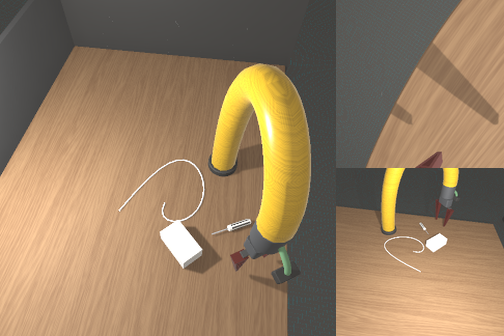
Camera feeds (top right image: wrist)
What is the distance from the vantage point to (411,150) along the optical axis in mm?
191

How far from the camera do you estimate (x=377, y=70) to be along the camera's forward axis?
1.055 metres

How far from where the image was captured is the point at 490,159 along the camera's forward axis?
16.4 centimetres

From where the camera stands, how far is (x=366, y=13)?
3.444 feet

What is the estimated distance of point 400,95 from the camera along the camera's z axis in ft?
0.615

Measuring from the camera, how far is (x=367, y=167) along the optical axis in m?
0.217

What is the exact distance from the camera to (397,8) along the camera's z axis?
38.54 inches

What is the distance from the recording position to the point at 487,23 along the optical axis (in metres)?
0.152
